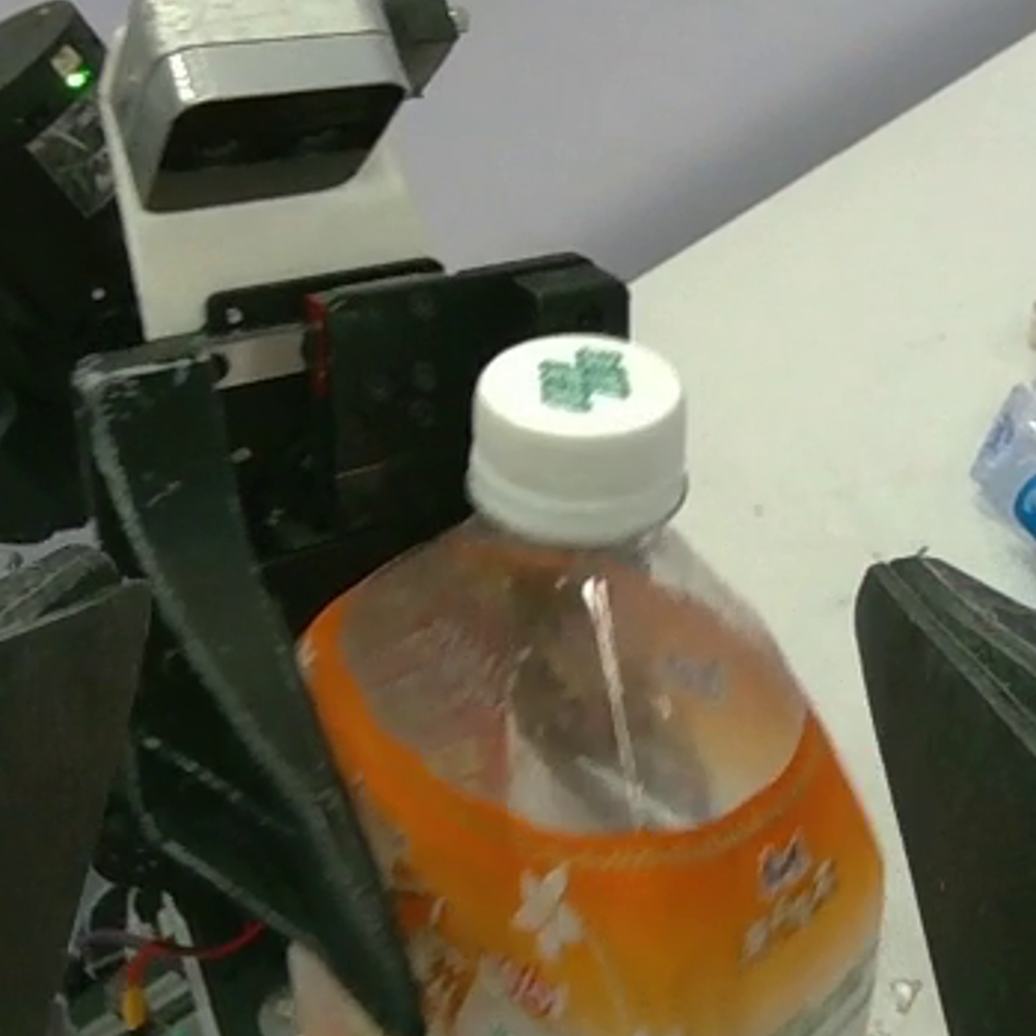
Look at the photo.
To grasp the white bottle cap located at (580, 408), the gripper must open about 29mm.
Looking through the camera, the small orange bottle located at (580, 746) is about 180mm away.
